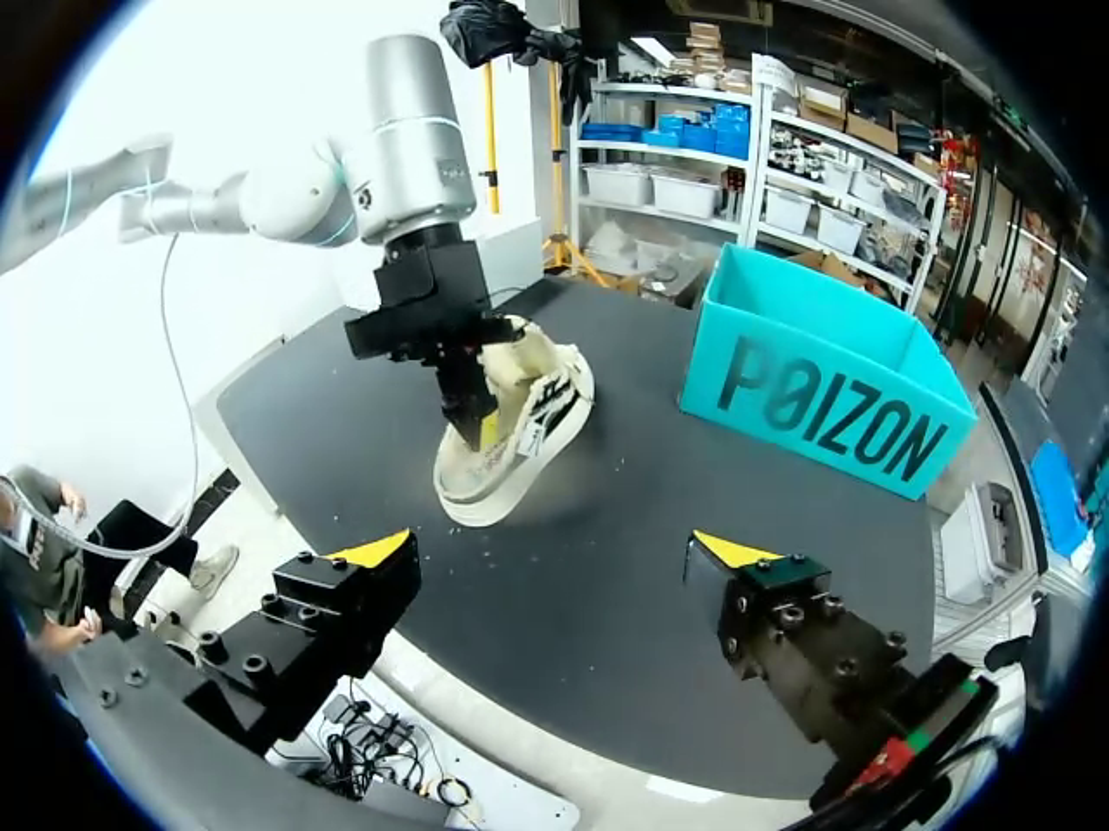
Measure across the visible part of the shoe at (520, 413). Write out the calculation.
Physical size ~ 19.7 cm
Edge pixels: (471, 524), (553, 343)
Size in the image = sqrt((553 - 471)**2 + (524 - 343)**2) = 199 px
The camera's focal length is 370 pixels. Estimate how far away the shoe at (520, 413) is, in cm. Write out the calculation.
Distance = focal length * physical size / size in the image = 370 * 19.7 / 199 = 36.6 cm
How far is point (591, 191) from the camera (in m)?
2.21
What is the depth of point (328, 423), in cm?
44.6
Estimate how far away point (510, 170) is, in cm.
205.8
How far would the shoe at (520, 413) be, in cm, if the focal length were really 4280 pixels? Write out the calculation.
Distance = focal length * physical size / size in the image = 4280 * 19.7 / 199 = 423.7 cm
